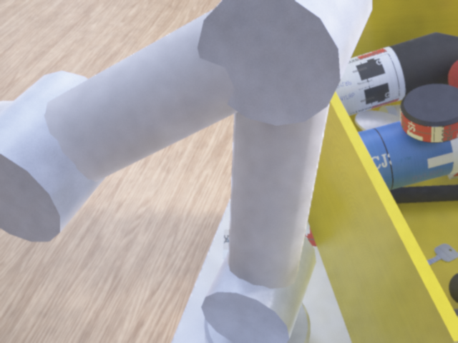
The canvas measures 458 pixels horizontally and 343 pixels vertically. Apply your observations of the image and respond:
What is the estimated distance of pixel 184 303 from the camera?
1534 millimetres

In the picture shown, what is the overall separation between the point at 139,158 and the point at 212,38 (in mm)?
116

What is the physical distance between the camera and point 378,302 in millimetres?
557

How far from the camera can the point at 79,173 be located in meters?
0.41

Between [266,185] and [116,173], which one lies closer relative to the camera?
[266,185]

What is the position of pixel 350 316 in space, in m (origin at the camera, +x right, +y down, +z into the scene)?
(0.145, 0.173, 0.651)

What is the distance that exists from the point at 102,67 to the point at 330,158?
6.385 ft

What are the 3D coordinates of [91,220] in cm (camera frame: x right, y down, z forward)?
(-44.5, 15.8, 175.8)

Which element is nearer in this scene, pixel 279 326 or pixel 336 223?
pixel 279 326

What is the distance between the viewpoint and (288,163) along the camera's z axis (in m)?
0.42

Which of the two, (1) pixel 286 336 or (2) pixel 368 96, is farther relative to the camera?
(2) pixel 368 96

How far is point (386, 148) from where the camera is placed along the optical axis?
708mm

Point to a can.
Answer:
(431, 113)

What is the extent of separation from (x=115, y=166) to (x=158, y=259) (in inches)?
50.09

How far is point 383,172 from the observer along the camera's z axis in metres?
0.71

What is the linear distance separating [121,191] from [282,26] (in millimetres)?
1594

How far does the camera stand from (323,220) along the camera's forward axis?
2.366 ft

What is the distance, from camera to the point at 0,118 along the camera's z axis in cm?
40.3
